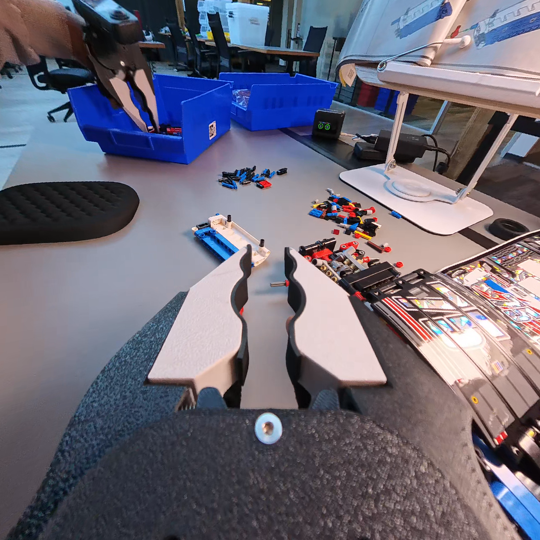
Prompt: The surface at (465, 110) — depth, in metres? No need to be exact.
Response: Around 4.25 m

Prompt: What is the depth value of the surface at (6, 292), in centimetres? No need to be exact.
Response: Around 22 cm

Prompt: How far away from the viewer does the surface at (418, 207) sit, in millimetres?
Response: Around 372 mm

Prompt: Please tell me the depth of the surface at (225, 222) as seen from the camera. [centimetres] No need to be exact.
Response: Around 30 cm

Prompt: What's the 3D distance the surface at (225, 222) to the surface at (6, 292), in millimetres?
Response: Around 228 mm

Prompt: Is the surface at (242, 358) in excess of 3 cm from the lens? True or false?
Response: True

